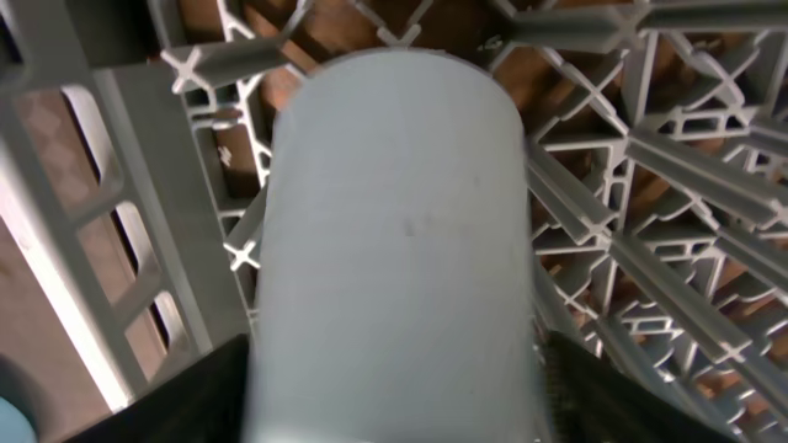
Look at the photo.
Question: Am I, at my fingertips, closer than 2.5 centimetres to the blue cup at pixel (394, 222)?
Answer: no

